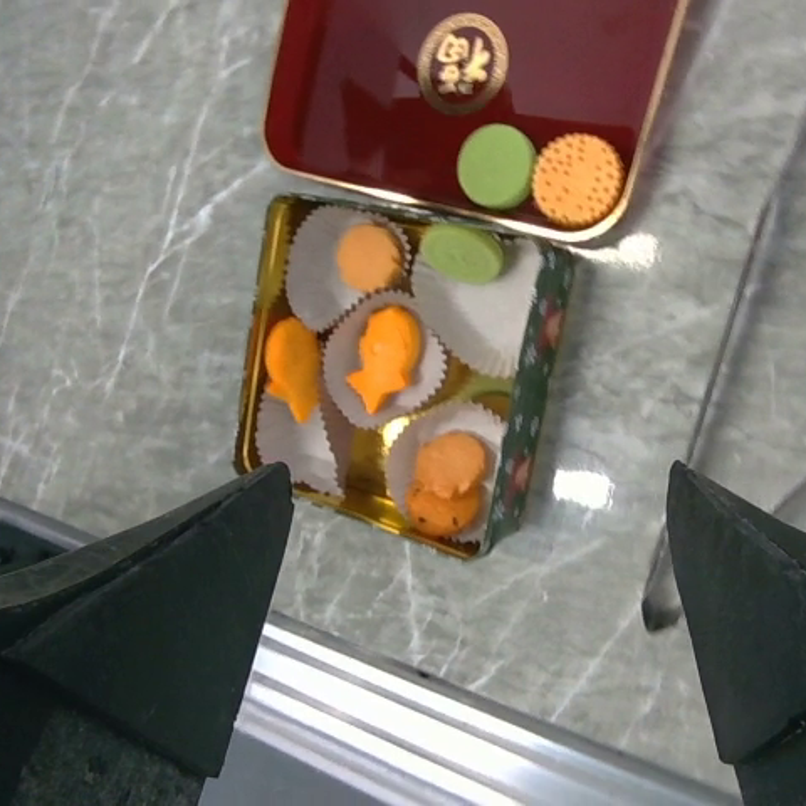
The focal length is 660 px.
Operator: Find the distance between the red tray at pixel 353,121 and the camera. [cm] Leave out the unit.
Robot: 40.3
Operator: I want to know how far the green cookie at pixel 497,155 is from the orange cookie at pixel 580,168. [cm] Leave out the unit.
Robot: 4.9
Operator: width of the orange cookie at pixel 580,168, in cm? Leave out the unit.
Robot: 4.8
